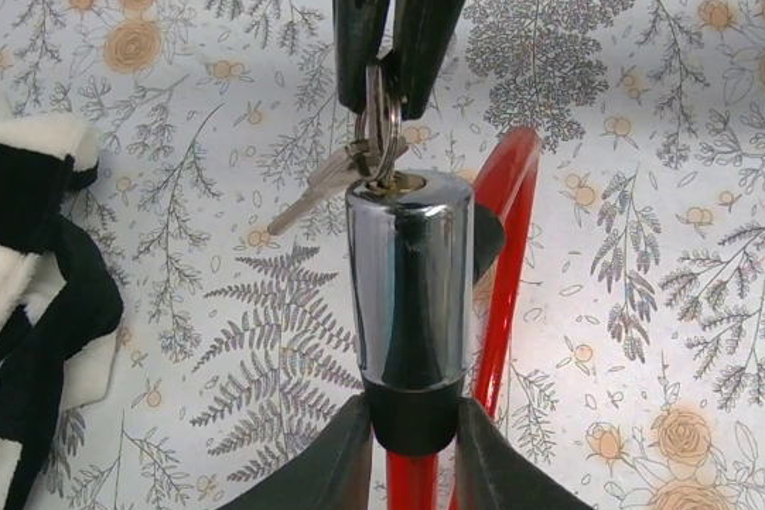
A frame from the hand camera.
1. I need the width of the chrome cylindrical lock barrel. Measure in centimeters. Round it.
2 cm.
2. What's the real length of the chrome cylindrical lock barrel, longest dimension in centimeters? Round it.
6 cm.
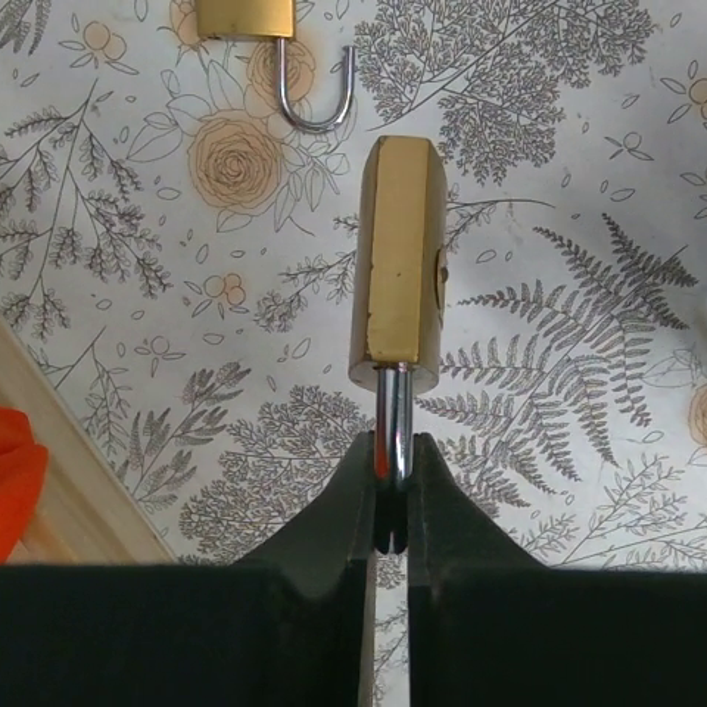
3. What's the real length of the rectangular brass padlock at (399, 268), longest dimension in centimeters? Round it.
4 cm.
